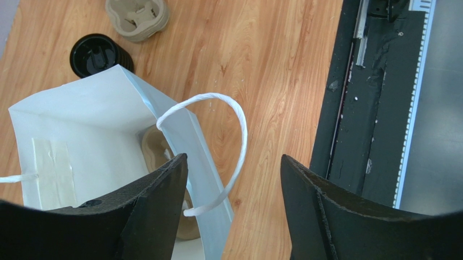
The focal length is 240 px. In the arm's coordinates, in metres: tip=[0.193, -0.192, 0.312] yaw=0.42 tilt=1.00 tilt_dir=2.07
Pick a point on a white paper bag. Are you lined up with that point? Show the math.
White paper bag: pixel (82, 121)
Spot straight below the gripper: (253, 161)
Gap right in the image ≈ -0.207 m
Gap up in the image ≈ 0.049 m
Image right, in the arm's axes = (cos(yaw), sin(yaw)) = (cos(0.42), sin(0.42)) = (0.913, 0.408)
Image up, in the arm's axes = (-sin(yaw), cos(yaw)) = (-0.408, 0.913)
Move = gap right × image right + gap up × image up = -0.207 × (0.913, 0.408) + 0.049 × (-0.408, 0.913) = (-0.209, -0.040) m
New position = tip + move = (0.193, -0.192) + (-0.209, -0.040) = (-0.016, -0.232) m
Distance to move = √((-0.209)² + (-0.040)²) = 0.213 m
Lined up (within 0.02 m)? 0.213 ≥ 0.02, so no
